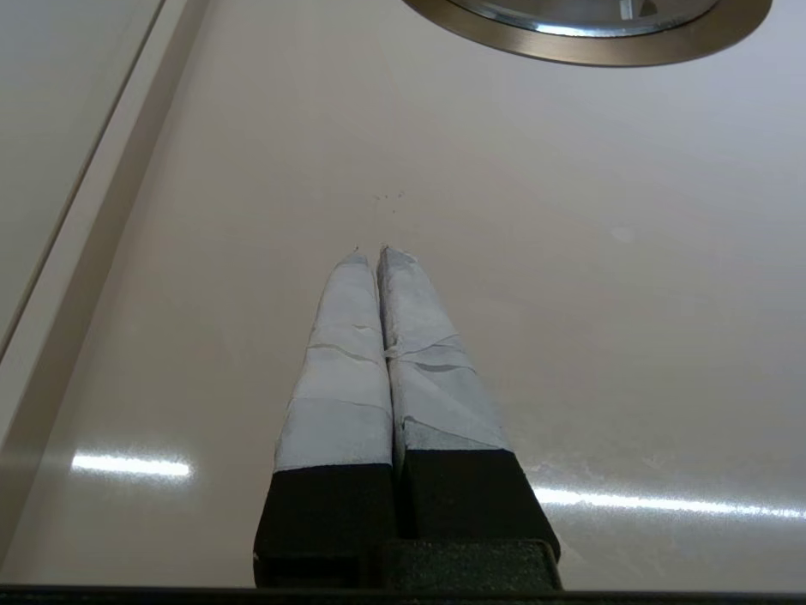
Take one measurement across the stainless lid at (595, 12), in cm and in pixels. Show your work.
True span ≈ 17.0 cm
Edges: (472, 12), (706, 12)
Span in pixels = 706 − 472 = 234 px
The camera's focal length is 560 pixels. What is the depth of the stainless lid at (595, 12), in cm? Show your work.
Depth = focal length × true span ÷ span in pixels = 560 × 17.0 ÷ 234 = 40.7 cm
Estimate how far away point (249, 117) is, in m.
0.349
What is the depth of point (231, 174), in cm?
32.0
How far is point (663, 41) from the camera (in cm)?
38.8
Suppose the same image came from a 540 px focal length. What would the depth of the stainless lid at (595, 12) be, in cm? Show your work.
Depth = focal length × true span ÷ span in pixels = 540 × 17.0 ÷ 234 = 39.2 cm
